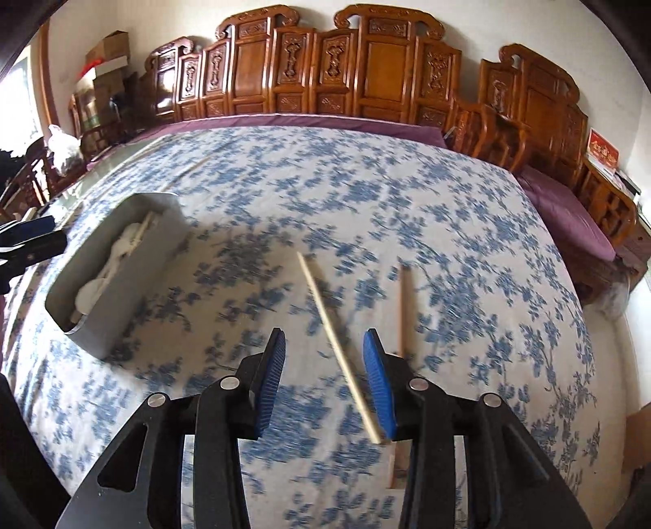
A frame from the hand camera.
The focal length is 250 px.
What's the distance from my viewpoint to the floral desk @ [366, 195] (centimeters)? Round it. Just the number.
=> 34
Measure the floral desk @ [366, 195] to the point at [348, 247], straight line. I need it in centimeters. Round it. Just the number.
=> 11
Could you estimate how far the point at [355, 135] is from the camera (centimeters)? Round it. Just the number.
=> 51
